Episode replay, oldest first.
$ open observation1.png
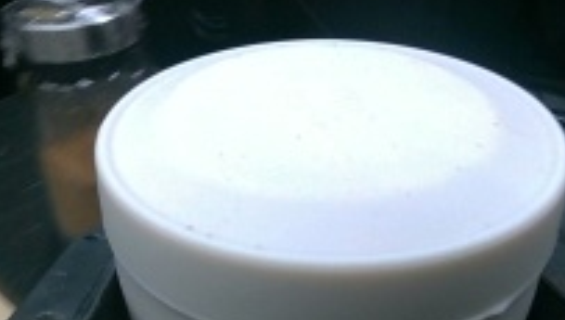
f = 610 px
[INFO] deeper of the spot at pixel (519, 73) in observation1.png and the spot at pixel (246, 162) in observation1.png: spot at pixel (519, 73) in observation1.png
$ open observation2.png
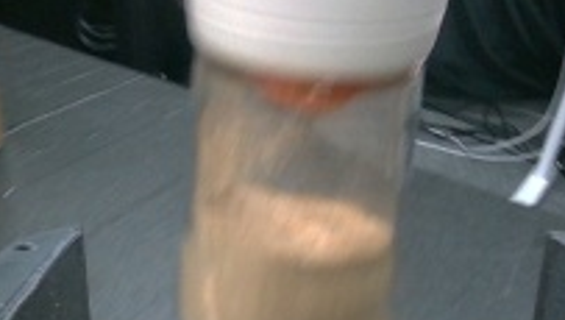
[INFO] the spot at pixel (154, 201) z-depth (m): 0.385
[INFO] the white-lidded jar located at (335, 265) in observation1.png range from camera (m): 0.057
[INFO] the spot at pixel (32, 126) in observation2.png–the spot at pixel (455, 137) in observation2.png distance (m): 1.918
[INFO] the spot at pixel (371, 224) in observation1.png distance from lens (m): 0.061
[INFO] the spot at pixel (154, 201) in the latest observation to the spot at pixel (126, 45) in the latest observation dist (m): 1.563
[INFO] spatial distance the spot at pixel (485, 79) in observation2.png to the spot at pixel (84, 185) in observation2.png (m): 2.047
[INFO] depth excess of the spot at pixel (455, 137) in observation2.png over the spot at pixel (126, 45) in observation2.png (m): 0.348
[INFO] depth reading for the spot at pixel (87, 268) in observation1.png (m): 0.081
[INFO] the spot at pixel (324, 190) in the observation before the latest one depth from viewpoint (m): 0.065
